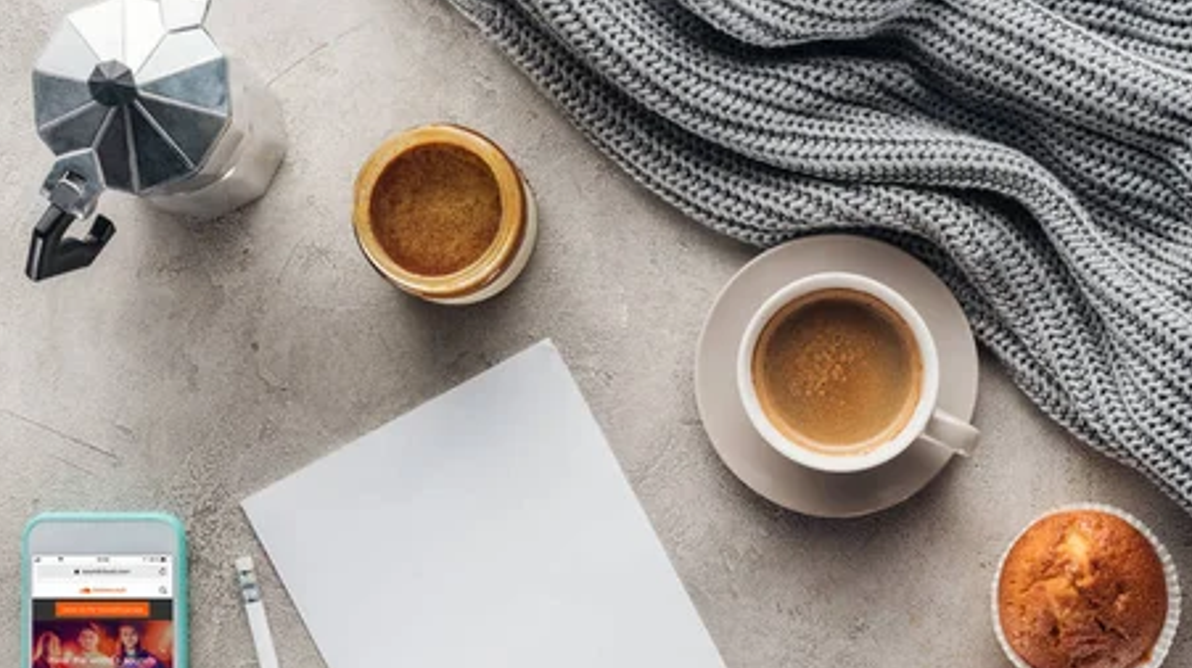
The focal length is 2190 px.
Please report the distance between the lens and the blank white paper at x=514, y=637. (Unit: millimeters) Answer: Approximately 916 millimeters.
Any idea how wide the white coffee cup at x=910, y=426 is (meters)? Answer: Approximately 0.076 meters.
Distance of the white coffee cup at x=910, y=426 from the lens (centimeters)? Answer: Approximately 86.3 centimeters.
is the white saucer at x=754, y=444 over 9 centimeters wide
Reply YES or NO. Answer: YES.
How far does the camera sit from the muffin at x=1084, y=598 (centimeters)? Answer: Approximately 85.1 centimeters.
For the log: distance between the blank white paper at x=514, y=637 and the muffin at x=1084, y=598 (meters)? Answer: Approximately 0.238 meters.
